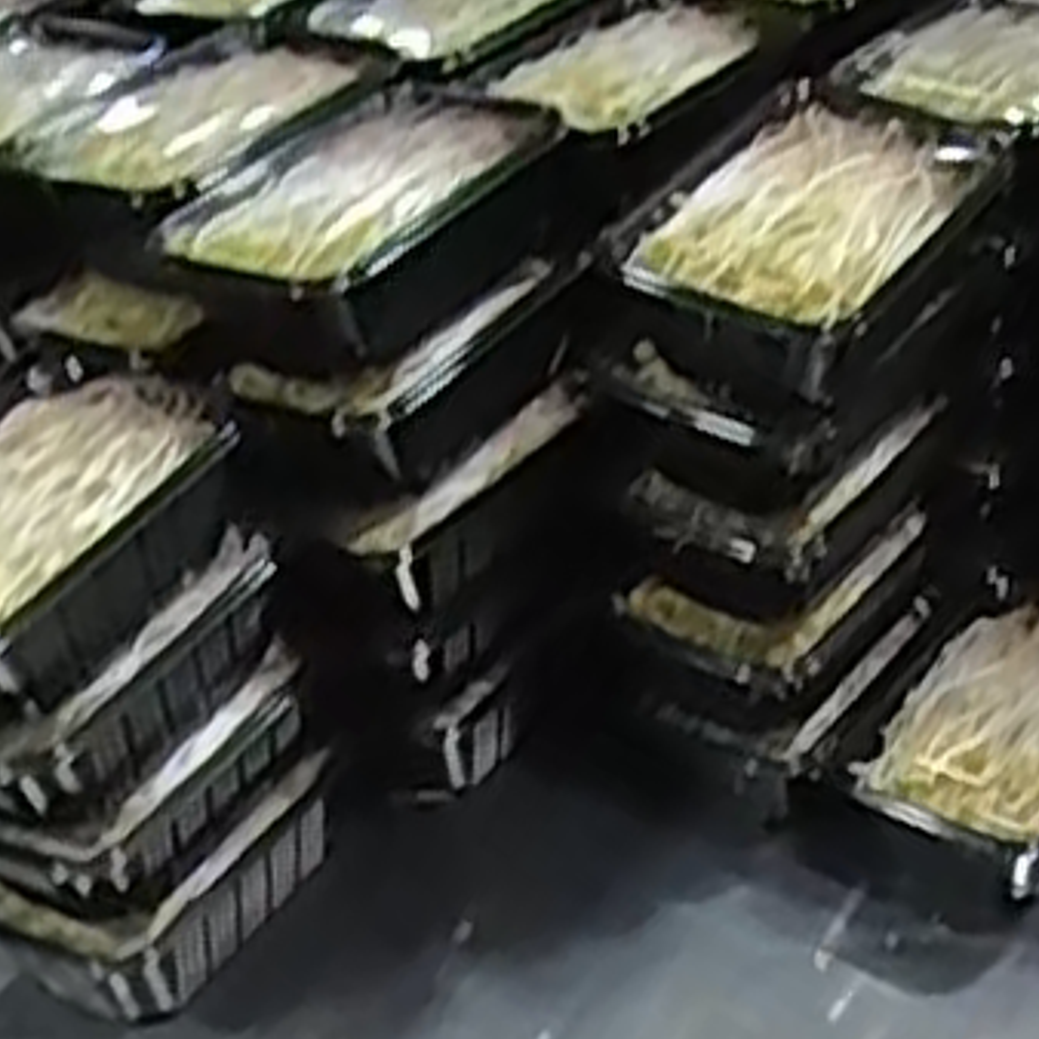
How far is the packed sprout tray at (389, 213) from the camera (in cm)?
88.2
